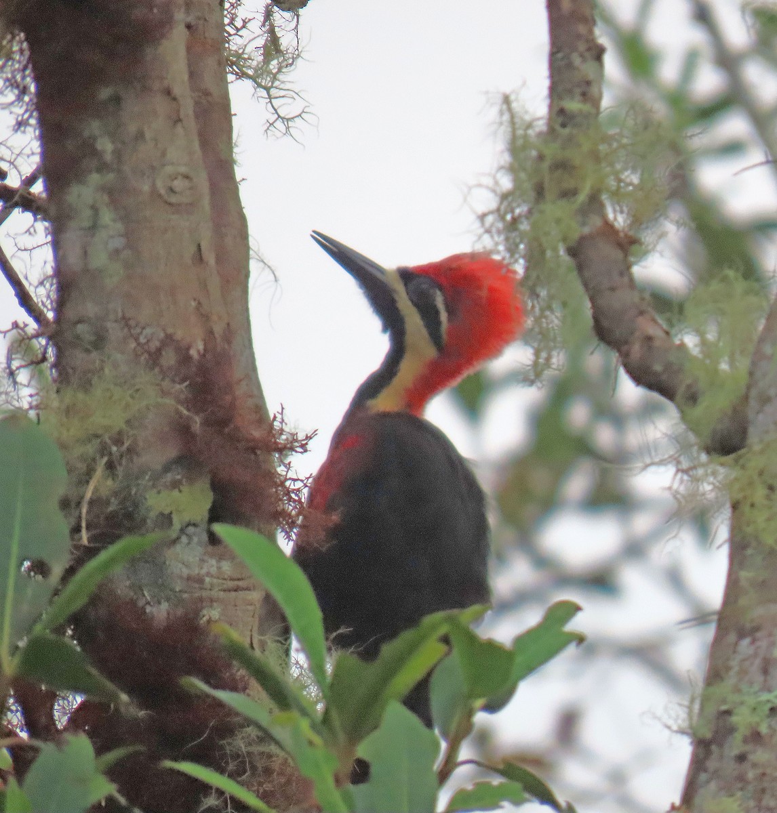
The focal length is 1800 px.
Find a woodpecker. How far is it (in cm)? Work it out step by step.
Pixel: (407, 459)
Edge pixels: (371, 658), (440, 260)
Size in the image = sqrt((440 - 371)^2 + (658 - 260)^2) = 404 px
Actual size ≈ 15.5 cm
Depth = focal length * actual size / size in the image = 1800 * 15.5 / 404 = 69.1 cm
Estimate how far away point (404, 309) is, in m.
0.749
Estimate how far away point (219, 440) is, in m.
0.471
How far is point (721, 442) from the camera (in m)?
0.461
